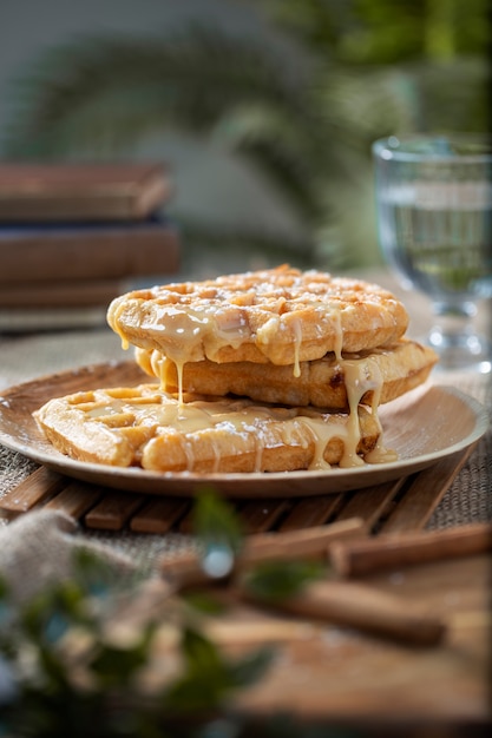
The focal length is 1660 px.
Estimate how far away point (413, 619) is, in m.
0.492
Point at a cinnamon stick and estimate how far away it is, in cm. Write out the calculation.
Position in the image: (267, 551)
Opposite edges: (163, 574), (363, 527)
Apparent size = √((363 − 163)² + (574 − 527)²) = 205 px
True size ≈ 6.6 cm
Depth = focal length × true size ÷ apparent size = 1660 × 6.6 ÷ 205 = 53.4 cm
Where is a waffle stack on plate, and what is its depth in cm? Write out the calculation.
Position in the image: (248, 376)
Opposite edges: (35, 415), (432, 351)
Apparent size = √((432 − 35)² + (415 − 351)²) = 402 px
True size ≈ 15.9 cm
Depth = focal length × true size ÷ apparent size = 1660 × 15.9 ÷ 402 = 65.7 cm
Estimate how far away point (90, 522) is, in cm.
61.5
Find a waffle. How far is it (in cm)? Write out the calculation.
Position in the image: (202, 432)
Opposite edges: (37, 420), (376, 443)
Apparent size = √((376 − 37)² + (443 − 420)²) = 340 px
True size ≈ 13.2 cm
Depth = focal length × true size ÷ apparent size = 1660 × 13.2 ÷ 340 = 64.4 cm
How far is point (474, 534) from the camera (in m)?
0.541
